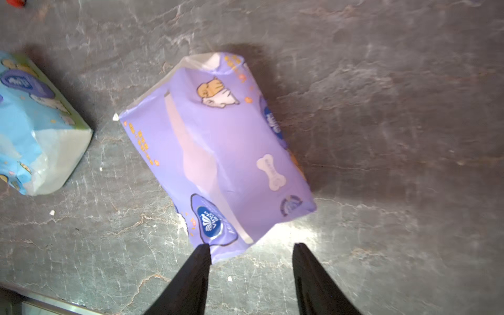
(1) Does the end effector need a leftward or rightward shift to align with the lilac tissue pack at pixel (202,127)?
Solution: left
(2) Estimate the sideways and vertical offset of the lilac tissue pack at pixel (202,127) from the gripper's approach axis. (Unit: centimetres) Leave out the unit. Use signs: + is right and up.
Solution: (-3.2, 5.1)
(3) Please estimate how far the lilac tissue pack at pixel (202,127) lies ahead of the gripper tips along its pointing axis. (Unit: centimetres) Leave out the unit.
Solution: 4.9
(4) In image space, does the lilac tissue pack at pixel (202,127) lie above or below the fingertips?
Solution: above
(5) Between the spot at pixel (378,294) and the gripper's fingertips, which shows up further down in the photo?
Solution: the spot at pixel (378,294)
